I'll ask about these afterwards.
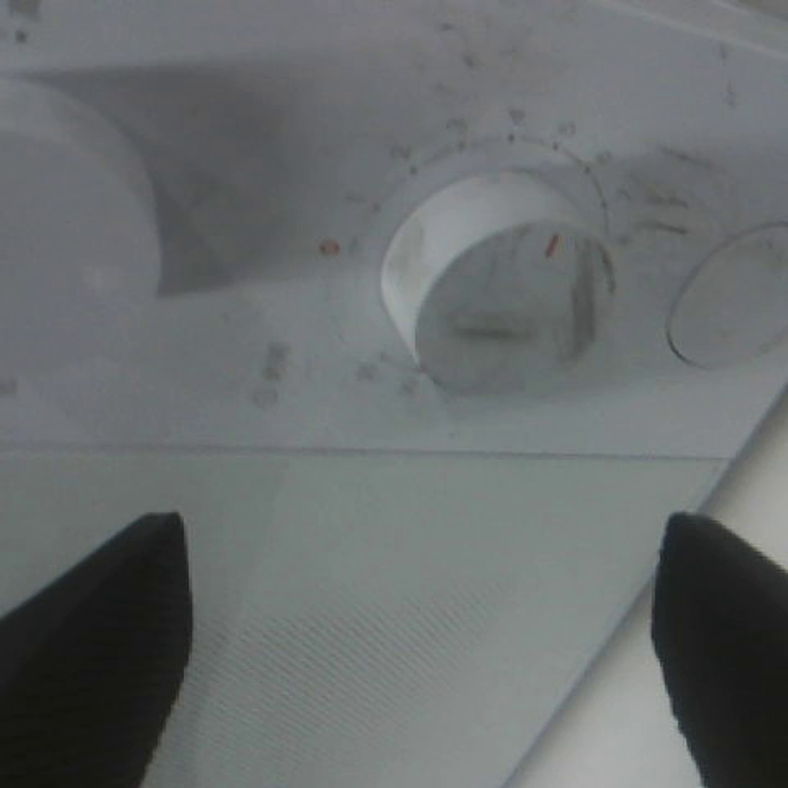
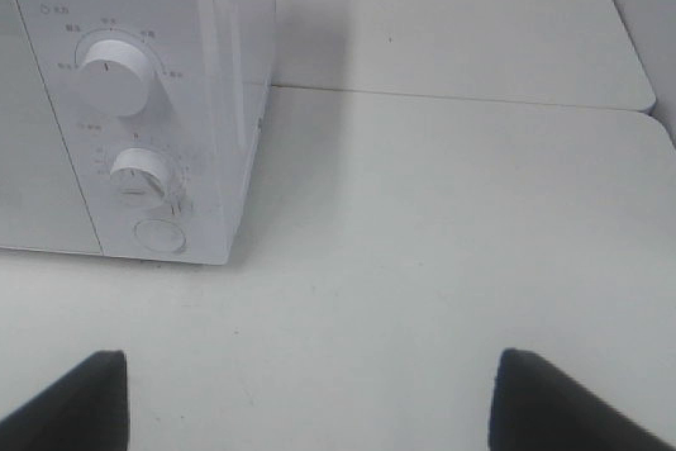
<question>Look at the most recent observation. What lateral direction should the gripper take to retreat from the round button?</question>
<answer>right</answer>
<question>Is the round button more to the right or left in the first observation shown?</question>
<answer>right</answer>
